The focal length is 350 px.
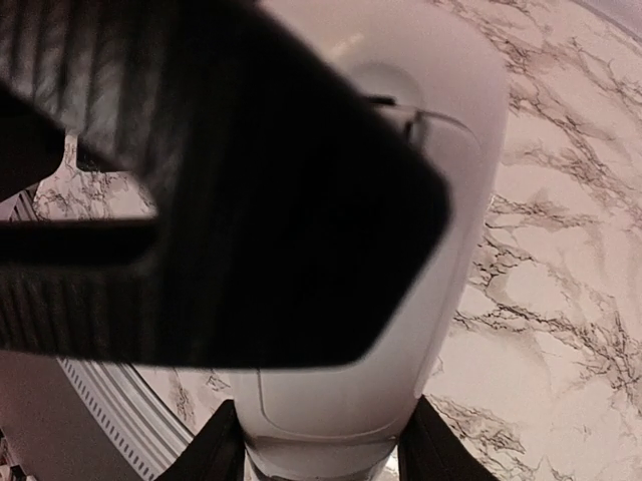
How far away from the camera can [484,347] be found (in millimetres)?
269

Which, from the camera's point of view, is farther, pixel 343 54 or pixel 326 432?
pixel 326 432

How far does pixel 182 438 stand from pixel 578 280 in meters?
0.450

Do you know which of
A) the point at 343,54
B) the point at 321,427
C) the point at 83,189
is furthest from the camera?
the point at 83,189

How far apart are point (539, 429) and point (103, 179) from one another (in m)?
0.618

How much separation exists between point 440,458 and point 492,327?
25.0 centimetres

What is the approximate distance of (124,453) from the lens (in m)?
0.358

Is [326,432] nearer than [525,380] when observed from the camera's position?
Yes

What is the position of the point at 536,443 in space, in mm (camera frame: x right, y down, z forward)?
(207, 190, 235)

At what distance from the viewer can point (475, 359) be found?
269 mm

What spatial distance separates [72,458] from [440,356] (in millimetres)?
577

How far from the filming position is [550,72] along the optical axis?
0.285 metres

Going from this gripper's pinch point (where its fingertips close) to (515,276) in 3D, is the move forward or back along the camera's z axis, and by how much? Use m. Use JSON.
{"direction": "forward", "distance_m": 0.177}

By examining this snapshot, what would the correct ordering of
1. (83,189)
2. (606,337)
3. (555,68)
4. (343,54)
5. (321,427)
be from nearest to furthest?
1. (343,54)
2. (321,427)
3. (606,337)
4. (555,68)
5. (83,189)

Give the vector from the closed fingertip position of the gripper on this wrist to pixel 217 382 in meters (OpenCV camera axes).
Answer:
(-0.104, 0.103, 0.243)

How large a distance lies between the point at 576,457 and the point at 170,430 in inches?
17.43

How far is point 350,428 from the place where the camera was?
61mm

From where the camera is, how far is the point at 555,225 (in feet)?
0.871

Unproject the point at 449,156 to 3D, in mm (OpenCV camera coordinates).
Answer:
(17, -10, 40)

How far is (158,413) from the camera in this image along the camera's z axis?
0.353 metres

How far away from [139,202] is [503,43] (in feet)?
1.587

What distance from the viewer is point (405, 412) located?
0.213 feet

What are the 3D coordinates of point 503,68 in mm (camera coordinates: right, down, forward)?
(204, -181, 302)

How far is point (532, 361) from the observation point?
253mm

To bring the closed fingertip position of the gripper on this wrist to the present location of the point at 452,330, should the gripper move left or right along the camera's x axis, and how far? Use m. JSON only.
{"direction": "right", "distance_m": 0.121}

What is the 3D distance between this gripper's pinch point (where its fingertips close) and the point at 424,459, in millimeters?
40

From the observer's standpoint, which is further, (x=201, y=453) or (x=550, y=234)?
(x=550, y=234)
